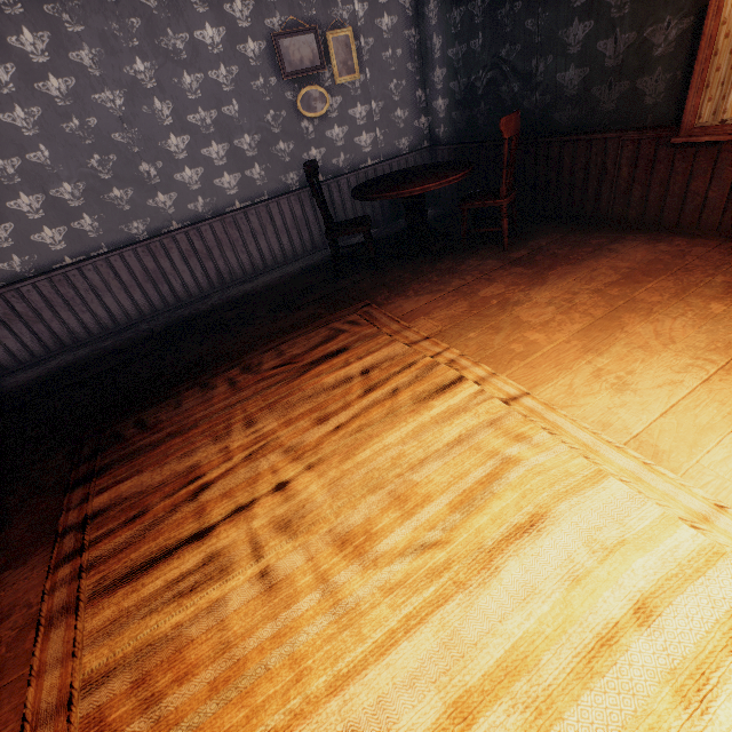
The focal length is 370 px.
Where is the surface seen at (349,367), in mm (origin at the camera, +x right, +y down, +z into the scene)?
(-122, 13, 2695)

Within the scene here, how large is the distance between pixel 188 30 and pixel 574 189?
443cm

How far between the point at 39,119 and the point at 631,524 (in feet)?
18.3

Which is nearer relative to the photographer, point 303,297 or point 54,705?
point 54,705

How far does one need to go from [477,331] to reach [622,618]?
6.40 feet

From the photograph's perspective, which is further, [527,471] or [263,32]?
[263,32]

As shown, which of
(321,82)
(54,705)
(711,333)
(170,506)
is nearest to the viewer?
(54,705)

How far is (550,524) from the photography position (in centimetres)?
148

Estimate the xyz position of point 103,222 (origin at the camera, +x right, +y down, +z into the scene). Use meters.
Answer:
(-2.95, -1.61, 4.11)

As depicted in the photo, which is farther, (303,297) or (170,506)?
(303,297)

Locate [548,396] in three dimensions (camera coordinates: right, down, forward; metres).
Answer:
(1.05, 0.17, 2.11)

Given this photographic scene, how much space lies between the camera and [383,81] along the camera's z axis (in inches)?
195

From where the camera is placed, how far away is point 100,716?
1301 millimetres

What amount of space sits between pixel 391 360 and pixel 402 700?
1.85m

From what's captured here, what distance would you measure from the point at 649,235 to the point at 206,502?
4.34 metres

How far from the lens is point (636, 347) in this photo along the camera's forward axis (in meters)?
2.28

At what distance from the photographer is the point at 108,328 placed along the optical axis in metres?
4.53

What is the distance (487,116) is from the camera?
459 cm

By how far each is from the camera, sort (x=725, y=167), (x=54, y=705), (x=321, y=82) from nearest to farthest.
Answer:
(x=54, y=705)
(x=725, y=167)
(x=321, y=82)

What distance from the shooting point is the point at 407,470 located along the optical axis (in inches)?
72.7

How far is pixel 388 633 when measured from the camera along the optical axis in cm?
130

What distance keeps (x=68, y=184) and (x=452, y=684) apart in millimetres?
5221

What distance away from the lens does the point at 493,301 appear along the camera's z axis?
3115mm
